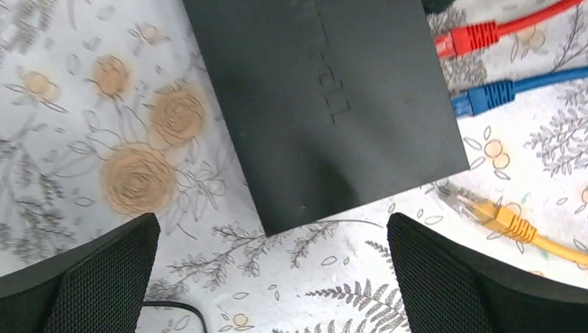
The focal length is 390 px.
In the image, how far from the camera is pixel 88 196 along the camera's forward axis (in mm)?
200

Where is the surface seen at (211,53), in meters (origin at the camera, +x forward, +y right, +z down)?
(0.169, -0.037, -0.050)

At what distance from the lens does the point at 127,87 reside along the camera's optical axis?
195mm

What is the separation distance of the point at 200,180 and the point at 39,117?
0.090m

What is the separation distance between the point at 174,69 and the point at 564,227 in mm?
223

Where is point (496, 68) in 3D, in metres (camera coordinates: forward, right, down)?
(0.201, 0.104, -0.050)

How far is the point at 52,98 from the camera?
0.194 m

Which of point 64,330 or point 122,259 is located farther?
point 122,259

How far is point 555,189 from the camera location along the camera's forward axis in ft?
0.688

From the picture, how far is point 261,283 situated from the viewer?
210 millimetres

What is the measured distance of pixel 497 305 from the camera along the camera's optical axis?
3.04 inches

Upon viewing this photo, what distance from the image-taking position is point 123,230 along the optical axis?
12.0cm

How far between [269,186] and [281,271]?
0.189 ft

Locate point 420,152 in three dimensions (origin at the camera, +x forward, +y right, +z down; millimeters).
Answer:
(177, 57, -7)

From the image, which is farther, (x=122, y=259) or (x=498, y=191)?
(x=498, y=191)

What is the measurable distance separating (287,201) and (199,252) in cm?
6.3

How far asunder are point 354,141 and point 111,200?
13.0cm

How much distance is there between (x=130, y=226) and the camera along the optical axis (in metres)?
0.123

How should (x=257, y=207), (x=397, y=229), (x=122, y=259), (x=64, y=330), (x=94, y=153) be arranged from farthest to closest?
(x=94, y=153) > (x=257, y=207) > (x=397, y=229) > (x=122, y=259) > (x=64, y=330)

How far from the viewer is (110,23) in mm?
191

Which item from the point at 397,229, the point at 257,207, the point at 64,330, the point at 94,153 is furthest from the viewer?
the point at 94,153

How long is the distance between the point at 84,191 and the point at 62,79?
0.192ft

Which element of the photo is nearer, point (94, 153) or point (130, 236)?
point (130, 236)
